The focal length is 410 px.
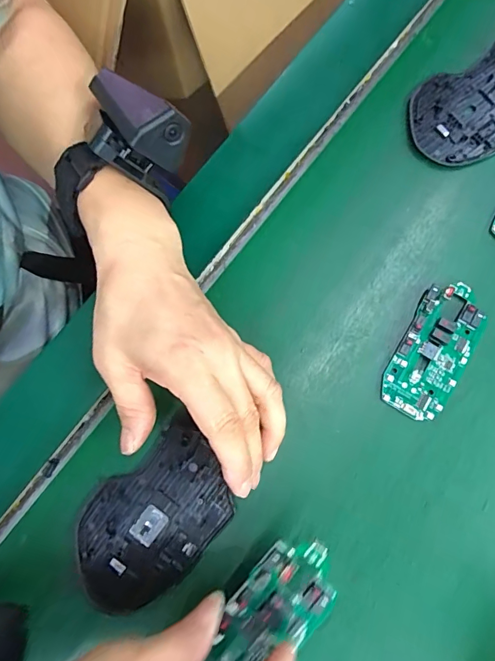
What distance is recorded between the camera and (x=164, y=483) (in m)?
0.27

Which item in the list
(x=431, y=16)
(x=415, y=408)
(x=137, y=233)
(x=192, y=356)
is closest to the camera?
(x=192, y=356)

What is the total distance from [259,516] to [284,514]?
0.02 meters

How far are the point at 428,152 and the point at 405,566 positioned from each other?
11.38 inches

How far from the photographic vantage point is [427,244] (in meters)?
0.29

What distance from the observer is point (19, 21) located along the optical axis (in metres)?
0.26

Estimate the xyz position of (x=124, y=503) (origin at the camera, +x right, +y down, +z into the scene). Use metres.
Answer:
(-0.077, 0.109, 0.266)

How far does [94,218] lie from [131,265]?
0.03 meters

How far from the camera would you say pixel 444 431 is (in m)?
0.27

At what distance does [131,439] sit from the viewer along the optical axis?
0.803 feet

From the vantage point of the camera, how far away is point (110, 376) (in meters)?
0.24

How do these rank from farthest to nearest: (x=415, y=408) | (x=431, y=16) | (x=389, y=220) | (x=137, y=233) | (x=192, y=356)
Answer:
(x=431, y=16), (x=389, y=220), (x=415, y=408), (x=137, y=233), (x=192, y=356)

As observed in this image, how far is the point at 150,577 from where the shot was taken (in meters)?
0.26

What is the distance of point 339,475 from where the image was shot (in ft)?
0.87

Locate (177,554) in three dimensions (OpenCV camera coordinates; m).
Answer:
(-0.043, 0.140, 0.260)

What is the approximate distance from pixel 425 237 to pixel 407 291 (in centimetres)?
4.2

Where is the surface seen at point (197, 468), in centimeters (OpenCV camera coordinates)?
(-3.1, 8.9, 26.8)

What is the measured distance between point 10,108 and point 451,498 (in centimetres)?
37.6

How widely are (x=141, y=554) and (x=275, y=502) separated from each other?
0.09 metres

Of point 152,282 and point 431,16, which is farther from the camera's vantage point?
point 431,16

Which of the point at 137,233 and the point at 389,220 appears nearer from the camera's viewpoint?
the point at 137,233

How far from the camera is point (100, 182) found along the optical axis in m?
0.24

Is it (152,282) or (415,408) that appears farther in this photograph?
(415,408)
